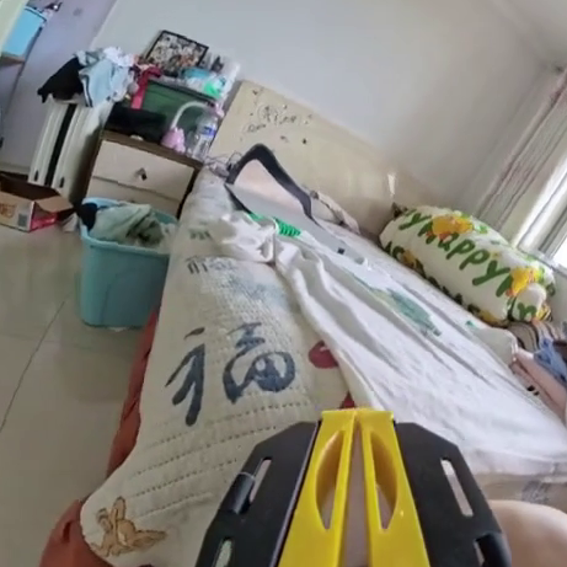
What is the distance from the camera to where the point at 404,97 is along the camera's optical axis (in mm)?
2226

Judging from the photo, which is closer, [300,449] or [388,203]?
[300,449]

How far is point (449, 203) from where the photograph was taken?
2.551m

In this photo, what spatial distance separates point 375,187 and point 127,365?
2.005 m

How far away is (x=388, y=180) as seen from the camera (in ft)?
7.762

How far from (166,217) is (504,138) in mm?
2496

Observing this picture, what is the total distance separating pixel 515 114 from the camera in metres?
2.334

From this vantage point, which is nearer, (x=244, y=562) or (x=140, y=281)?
(x=244, y=562)

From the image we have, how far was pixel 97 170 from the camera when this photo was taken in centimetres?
150.8

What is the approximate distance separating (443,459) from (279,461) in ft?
0.155

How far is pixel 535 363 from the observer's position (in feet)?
2.112

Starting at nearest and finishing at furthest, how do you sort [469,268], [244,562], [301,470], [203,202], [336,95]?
[244,562] < [301,470] < [203,202] < [469,268] < [336,95]

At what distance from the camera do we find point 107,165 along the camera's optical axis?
1515 mm

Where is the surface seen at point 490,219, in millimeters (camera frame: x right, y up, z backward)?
(1358, 522, -2133)

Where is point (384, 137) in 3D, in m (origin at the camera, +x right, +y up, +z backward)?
(0.630, 1.038, -2.297)

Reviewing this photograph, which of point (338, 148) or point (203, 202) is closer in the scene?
point (203, 202)

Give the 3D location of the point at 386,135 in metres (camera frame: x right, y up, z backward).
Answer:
(0.648, 1.051, -2.300)

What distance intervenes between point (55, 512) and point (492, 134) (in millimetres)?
3247

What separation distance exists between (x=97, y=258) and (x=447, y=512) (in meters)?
0.962

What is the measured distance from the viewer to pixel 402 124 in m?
2.293

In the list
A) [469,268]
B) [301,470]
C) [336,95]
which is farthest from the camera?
[336,95]

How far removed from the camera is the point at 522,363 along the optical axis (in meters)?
0.665

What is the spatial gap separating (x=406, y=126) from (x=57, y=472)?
2612mm
